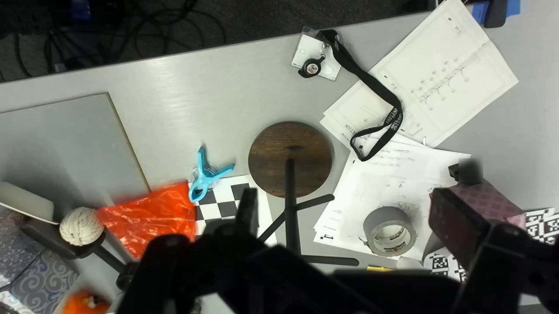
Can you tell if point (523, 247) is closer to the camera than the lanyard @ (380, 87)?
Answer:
Yep
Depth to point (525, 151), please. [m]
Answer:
0.646 m
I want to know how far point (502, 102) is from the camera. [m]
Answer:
0.599 m
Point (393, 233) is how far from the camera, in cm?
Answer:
70.9 cm
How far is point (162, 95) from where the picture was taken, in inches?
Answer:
23.4 in
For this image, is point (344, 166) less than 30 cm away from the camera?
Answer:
Nope
